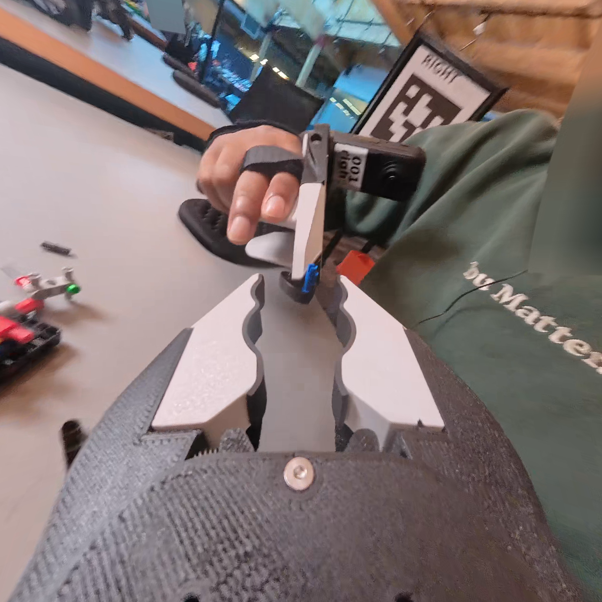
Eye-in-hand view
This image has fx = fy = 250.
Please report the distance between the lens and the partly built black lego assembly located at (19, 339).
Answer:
Judging by eye, the partly built black lego assembly located at (19, 339) is 12.1 centimeters from the camera.
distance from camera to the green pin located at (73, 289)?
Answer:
The camera sees the green pin located at (73, 289) at a depth of 16.1 centimeters.
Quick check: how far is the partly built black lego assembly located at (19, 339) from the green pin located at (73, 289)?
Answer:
As the crow flies, the partly built black lego assembly located at (19, 339) to the green pin located at (73, 289) is 4.9 centimeters.
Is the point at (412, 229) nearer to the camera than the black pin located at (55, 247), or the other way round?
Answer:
In the depth comparison of the black pin located at (55, 247) and the point at (412, 229), the closer one is the black pin located at (55, 247).
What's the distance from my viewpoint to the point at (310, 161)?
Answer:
Judging by eye, the point at (310, 161) is 16.5 centimeters from the camera.
